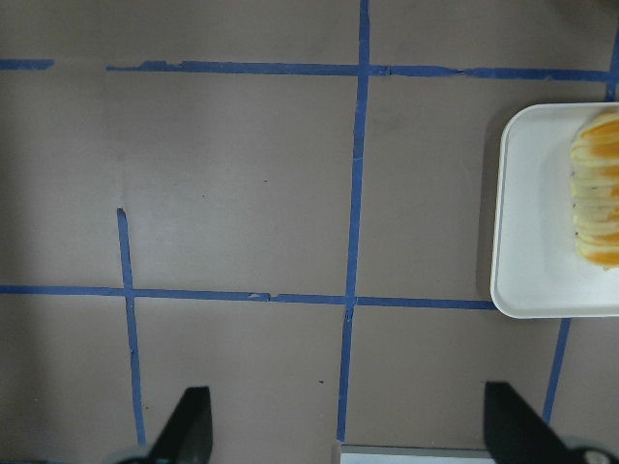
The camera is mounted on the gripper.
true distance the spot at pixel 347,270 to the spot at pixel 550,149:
238 mm
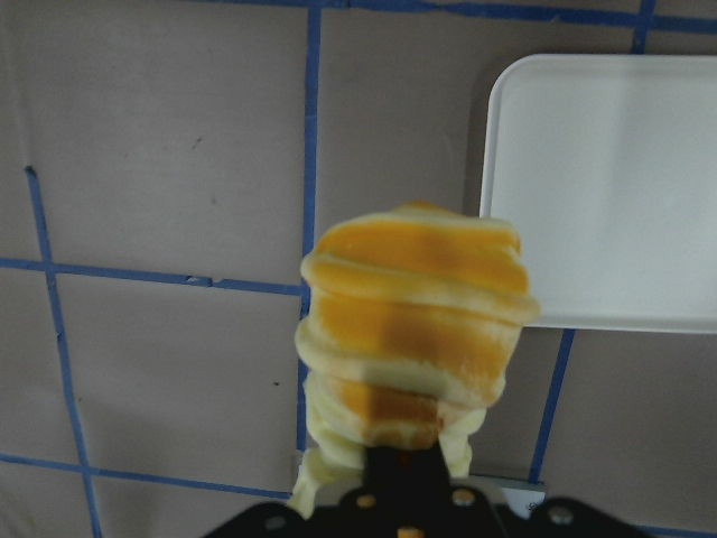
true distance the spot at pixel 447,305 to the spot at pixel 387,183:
295 mm
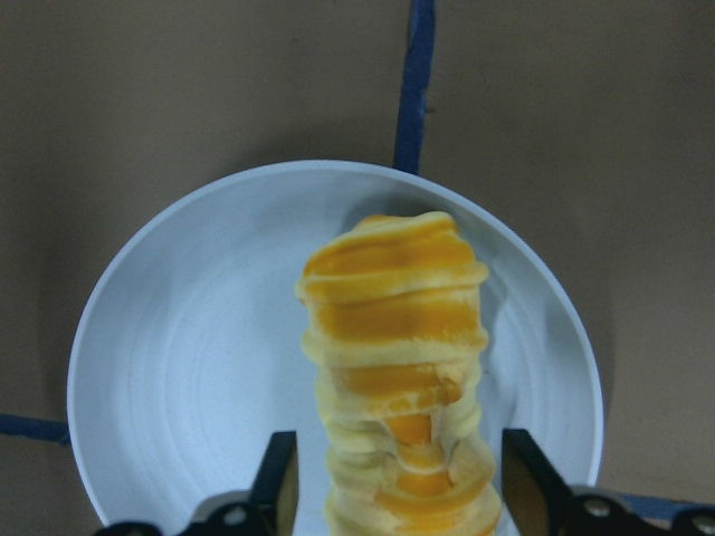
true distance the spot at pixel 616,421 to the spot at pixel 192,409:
175 mm
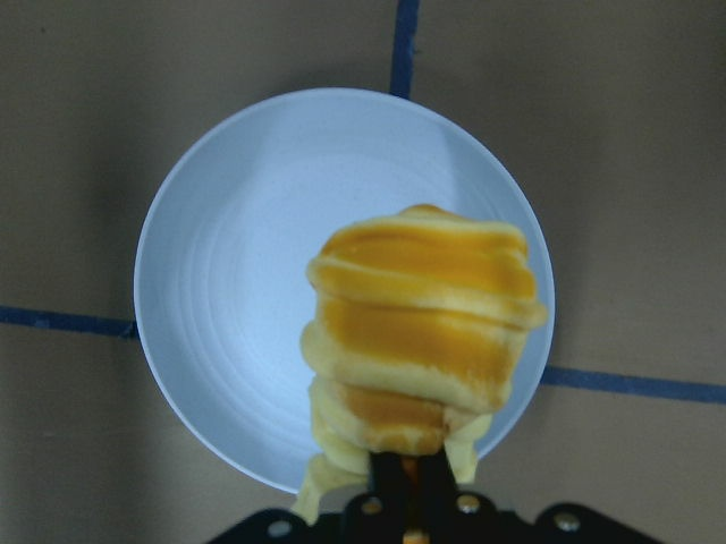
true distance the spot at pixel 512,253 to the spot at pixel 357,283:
46 mm
